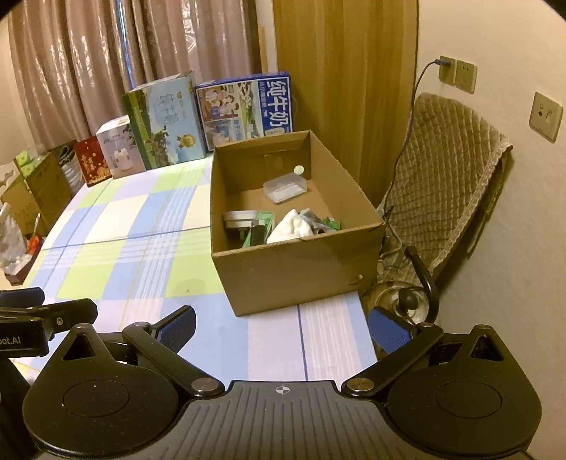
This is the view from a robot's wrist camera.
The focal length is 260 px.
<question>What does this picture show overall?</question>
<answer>A black two-armed gripper faces a table with a pastel checked cover, where an open cardboard box holds assorted items and colourful boxes stand near a curtain.</answer>
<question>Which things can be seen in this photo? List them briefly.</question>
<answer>Cardboard box, table, chair, curtains, colourful boxes, wall sockets, black gripper</answer>
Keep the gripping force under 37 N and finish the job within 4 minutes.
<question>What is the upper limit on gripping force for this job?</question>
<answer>The gripping force must stay under 37 N.</answer>
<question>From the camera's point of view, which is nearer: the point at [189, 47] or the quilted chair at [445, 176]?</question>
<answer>The quilted chair at [445, 176]</answer>
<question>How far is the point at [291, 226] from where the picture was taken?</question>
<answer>39.8 centimeters</answer>
